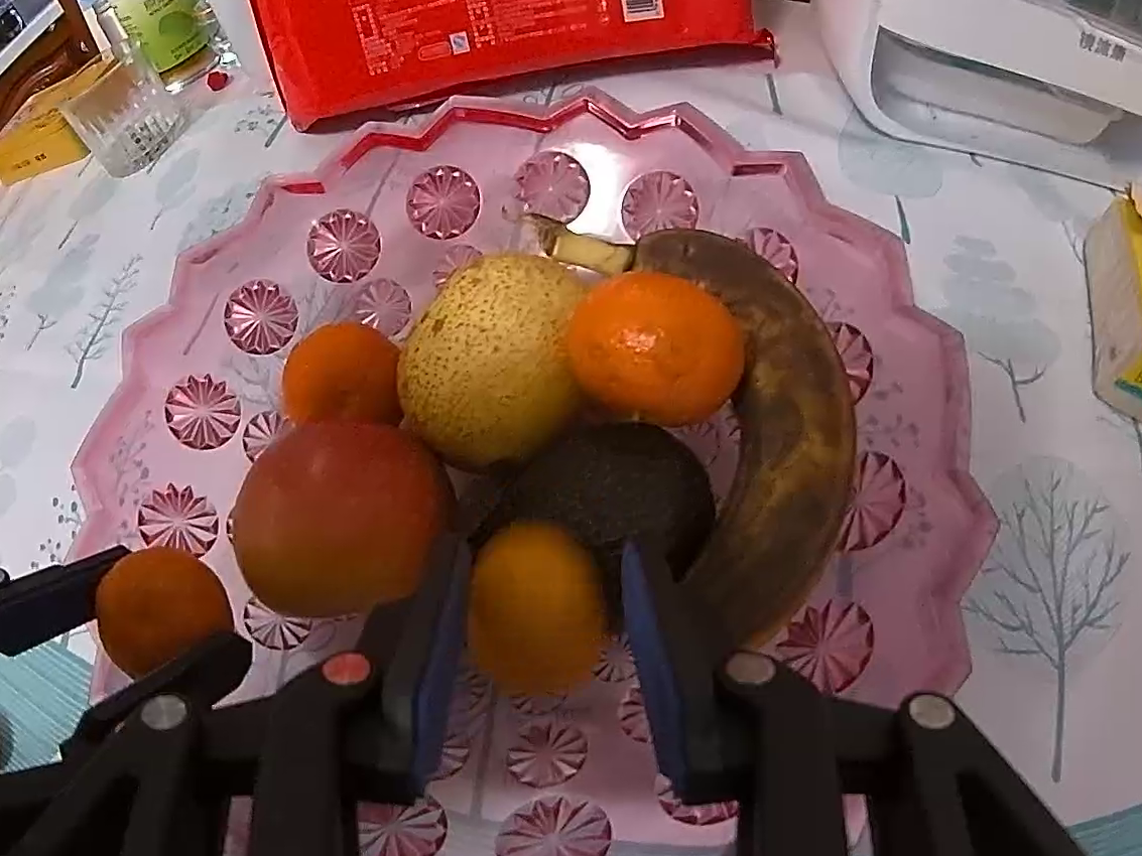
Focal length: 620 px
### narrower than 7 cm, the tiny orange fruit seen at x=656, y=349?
yes

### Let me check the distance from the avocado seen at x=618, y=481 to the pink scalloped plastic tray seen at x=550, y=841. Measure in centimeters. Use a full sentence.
The distance from the avocado seen at x=618, y=481 to the pink scalloped plastic tray seen at x=550, y=841 is 9.6 cm.

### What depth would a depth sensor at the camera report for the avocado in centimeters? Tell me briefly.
The avocado sits 15.5 cm from the camera.

